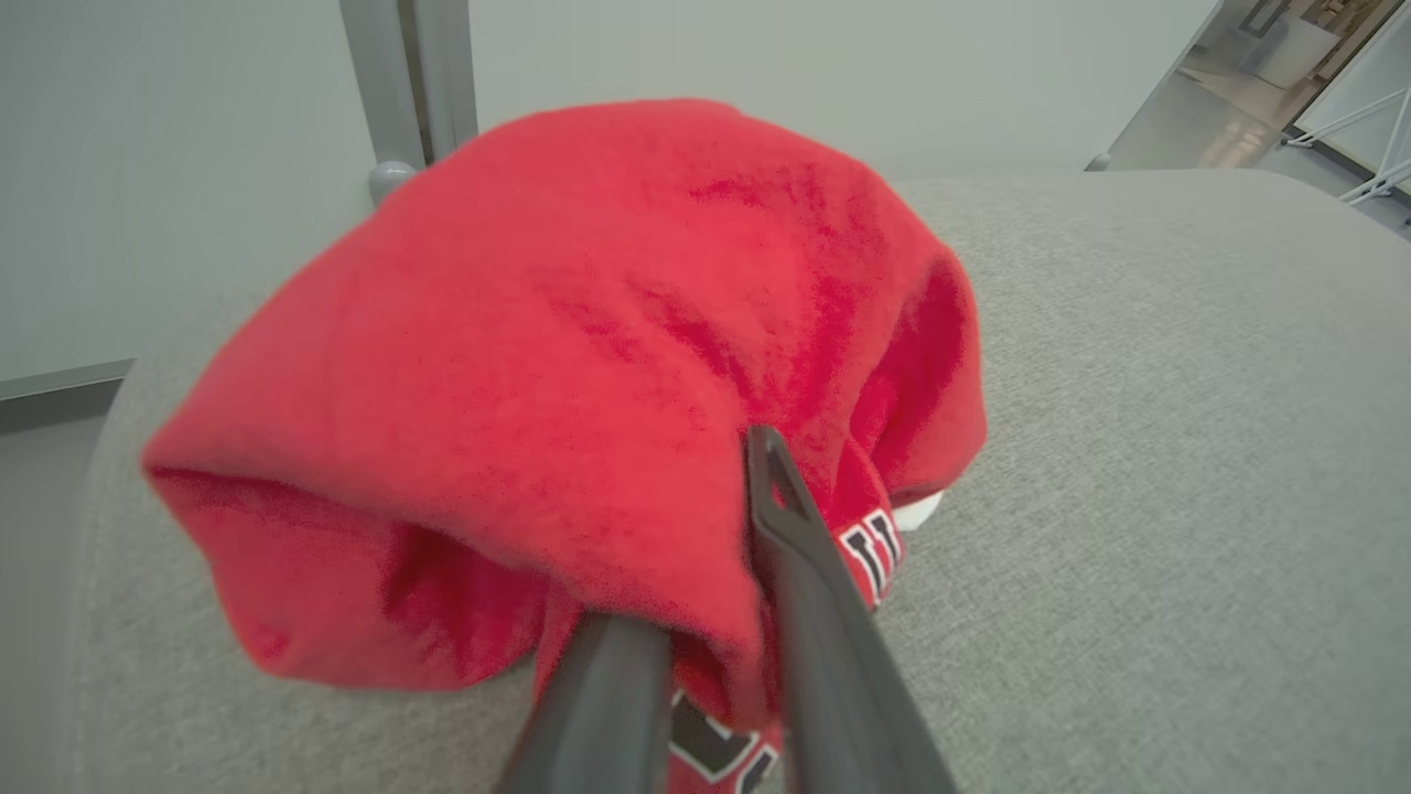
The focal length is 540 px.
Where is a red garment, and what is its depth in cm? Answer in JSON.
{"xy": [443, 461], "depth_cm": 7.3}
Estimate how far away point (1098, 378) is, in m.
0.20
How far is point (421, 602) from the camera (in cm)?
10.0
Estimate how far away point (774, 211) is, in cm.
11.3
